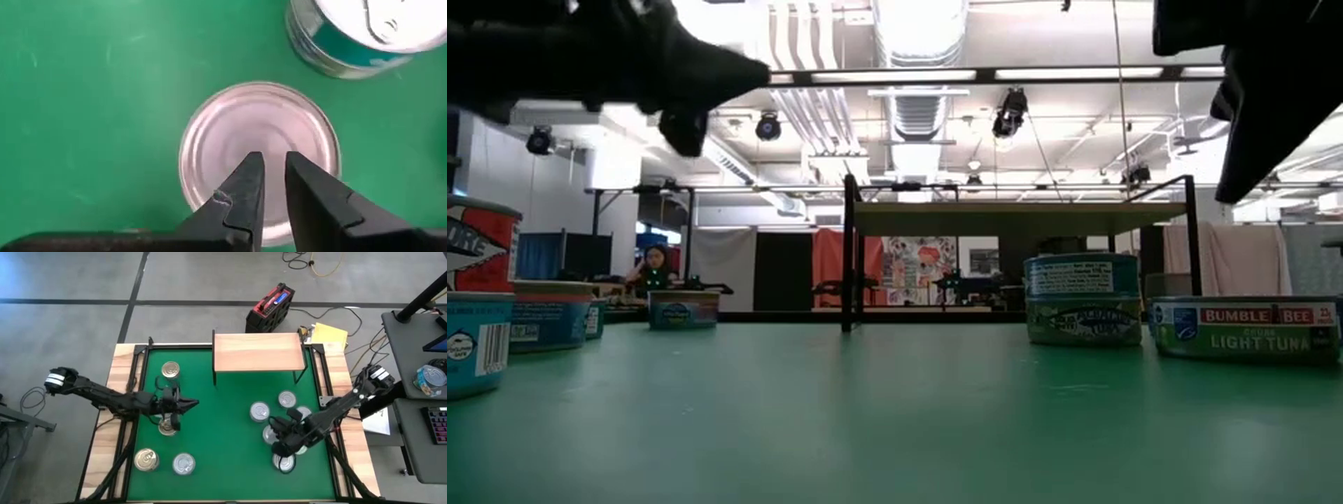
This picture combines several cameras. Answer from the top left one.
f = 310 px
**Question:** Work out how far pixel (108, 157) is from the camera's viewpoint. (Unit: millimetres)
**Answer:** 202 mm

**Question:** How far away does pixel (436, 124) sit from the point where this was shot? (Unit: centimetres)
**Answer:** 19.5 cm

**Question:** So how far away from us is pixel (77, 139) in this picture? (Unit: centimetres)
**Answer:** 20.3 cm

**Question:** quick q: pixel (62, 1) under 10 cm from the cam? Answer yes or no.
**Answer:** No

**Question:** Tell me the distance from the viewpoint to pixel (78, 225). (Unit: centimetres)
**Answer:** 20.0 cm

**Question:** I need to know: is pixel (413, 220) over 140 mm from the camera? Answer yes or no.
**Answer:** Yes

